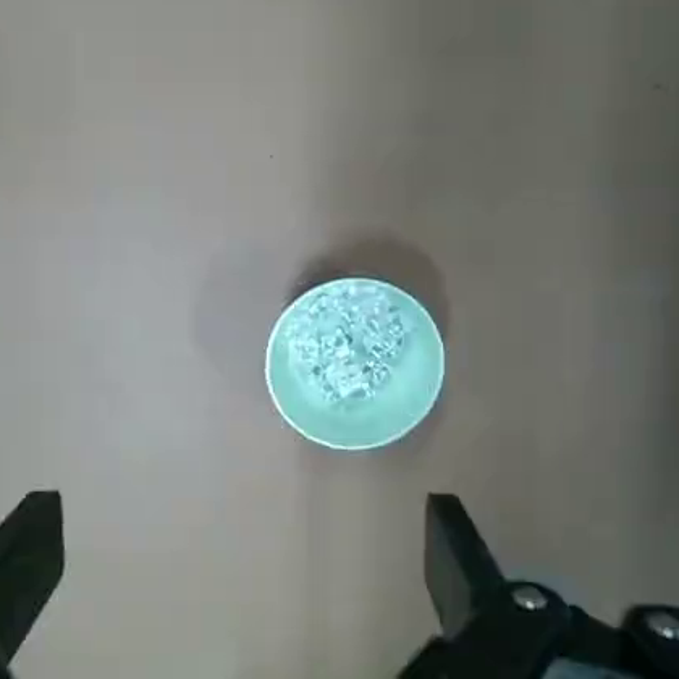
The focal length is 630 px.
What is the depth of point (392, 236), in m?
0.506
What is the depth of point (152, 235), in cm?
51.0
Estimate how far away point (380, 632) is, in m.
0.569
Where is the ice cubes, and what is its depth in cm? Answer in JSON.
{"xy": [345, 341], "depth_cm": 50.9}
